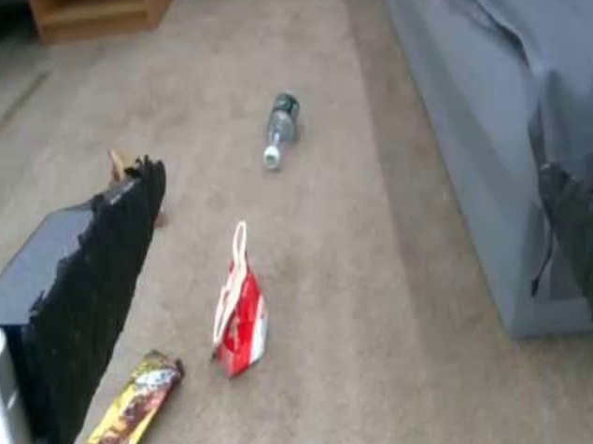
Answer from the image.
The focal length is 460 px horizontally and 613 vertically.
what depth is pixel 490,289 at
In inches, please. 26.2 in
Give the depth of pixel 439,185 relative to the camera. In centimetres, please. 85.9 cm
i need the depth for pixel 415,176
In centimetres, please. 88.4 cm
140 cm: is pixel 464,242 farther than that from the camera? no
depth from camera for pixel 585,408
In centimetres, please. 55.2 cm
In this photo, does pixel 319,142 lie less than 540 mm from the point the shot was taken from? no
